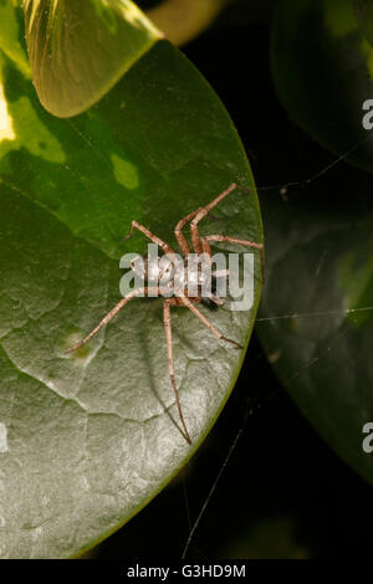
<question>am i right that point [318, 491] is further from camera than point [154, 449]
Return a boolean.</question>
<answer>true</answer>
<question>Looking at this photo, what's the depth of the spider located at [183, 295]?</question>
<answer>9.8 cm</answer>
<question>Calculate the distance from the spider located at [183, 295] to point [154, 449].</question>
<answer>2.2 cm</answer>
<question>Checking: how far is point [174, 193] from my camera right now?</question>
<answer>8.8 cm</answer>
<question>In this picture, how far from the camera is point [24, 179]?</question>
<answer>8.6 cm</answer>
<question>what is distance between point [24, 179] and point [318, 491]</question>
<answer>5.1 cm</answer>
